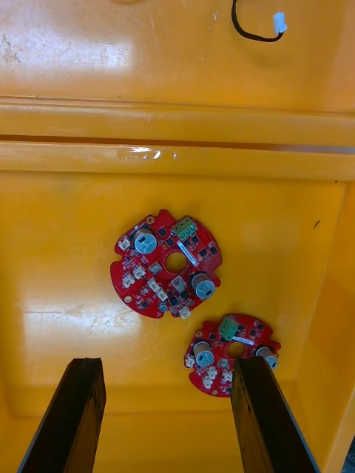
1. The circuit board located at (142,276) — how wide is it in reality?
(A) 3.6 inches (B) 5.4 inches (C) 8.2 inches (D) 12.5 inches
(A) 3.6 inches
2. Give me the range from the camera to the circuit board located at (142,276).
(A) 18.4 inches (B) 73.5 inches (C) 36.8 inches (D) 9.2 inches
(D) 9.2 inches
